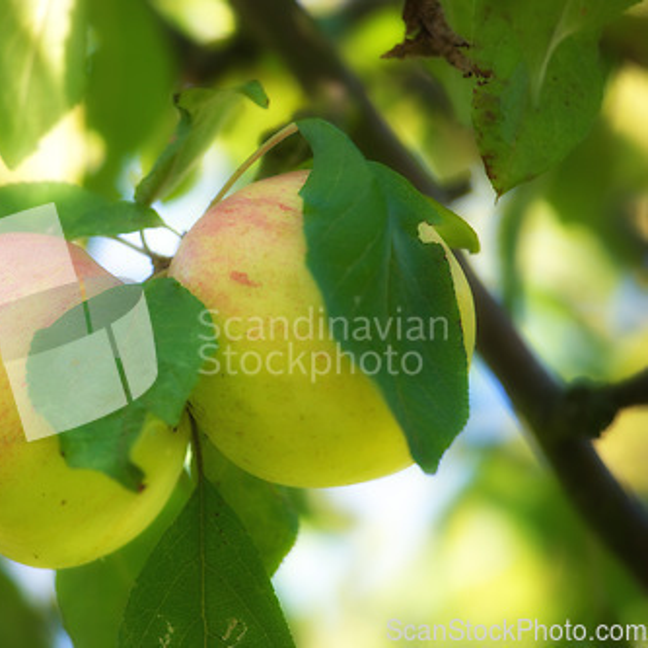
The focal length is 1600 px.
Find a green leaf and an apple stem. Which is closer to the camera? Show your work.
Green leaf: pixel (388, 287), depth ≈ 30.0 cm
Apple stem: pixel (252, 160), depth ≈ 35.6 cm
Depths: 30.0 < 35.6
Closer to the camera: green leaf
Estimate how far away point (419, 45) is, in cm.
34.0
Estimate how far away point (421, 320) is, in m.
0.30
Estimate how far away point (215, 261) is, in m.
0.32
